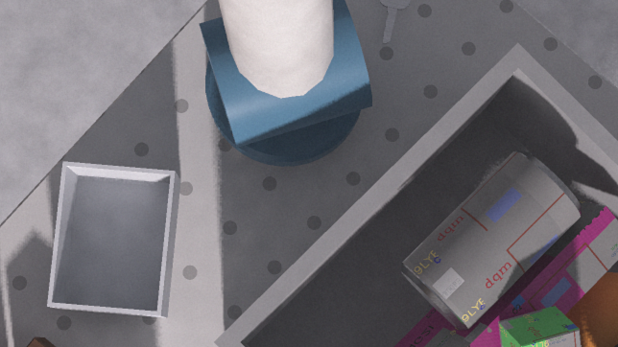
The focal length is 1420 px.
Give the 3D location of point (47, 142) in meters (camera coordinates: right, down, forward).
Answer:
(-0.378, -0.045, 2.056)

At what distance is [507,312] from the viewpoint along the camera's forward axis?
0.993 m

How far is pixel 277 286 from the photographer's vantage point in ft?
3.222

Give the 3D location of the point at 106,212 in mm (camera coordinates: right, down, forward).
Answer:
(-164, 31, 1154)

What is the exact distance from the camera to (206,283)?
3.776ft

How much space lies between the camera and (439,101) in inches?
46.18

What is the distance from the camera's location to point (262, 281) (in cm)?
115.2

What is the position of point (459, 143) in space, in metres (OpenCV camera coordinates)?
(0.123, -0.025, 1.166)

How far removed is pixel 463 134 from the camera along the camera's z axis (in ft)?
3.827

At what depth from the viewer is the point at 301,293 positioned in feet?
3.767

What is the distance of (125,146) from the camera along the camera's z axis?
1.164 meters

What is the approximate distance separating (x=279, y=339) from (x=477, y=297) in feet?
0.728

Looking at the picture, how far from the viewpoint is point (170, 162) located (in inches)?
45.79
